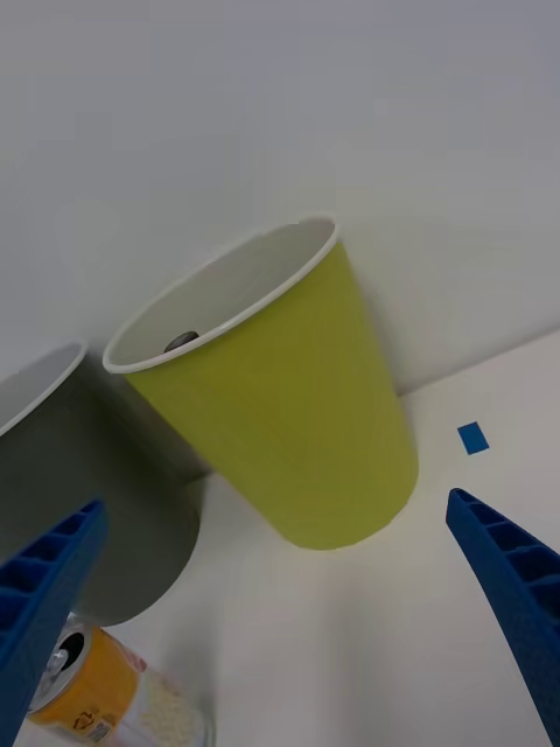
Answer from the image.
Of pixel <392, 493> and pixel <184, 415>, pixel <184, 415> is higher.
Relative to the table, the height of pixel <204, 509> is 0 millimetres.
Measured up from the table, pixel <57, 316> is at 255 millimetres.
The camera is 311 millimetres above the table.
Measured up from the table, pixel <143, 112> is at 362 millimetres.
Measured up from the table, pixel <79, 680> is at 128 millimetres.
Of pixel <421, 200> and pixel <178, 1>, pixel <421, 200> is lower.
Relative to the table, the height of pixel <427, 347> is 39 millimetres.
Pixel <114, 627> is 0 millimetres above the table.
